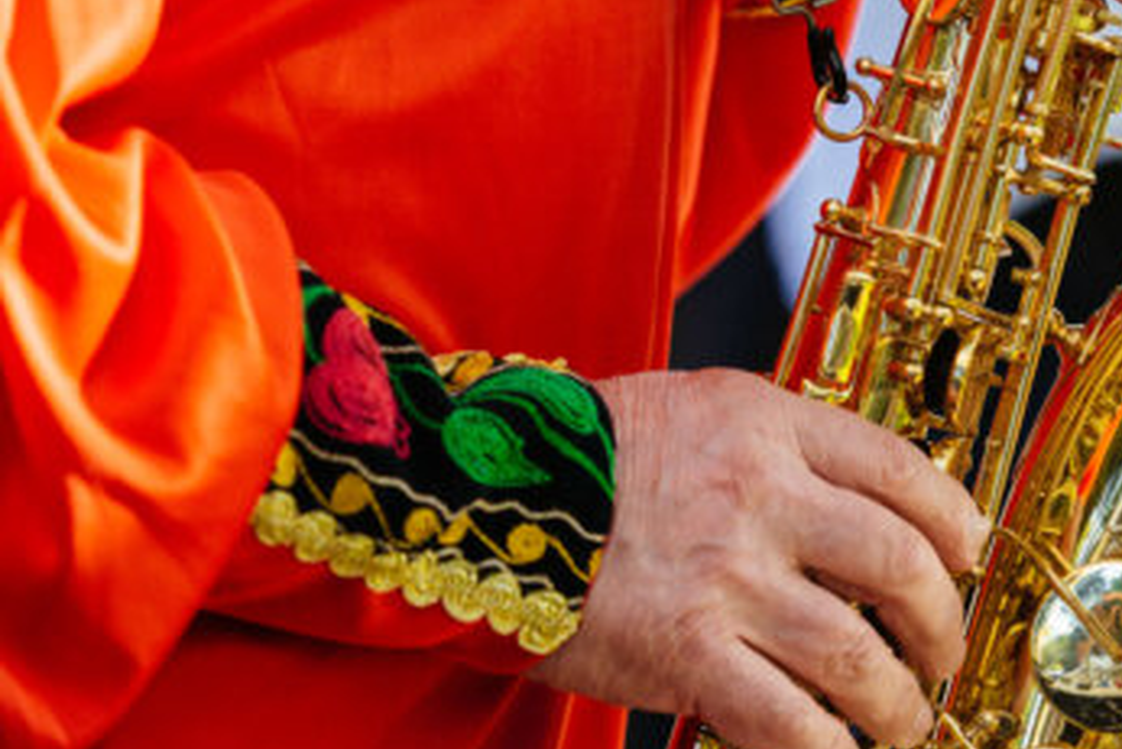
For this image, determine the depth of the embroidered cuff.
4.8 feet

open gripper how much for the embroidered cuff?
0.3 feet

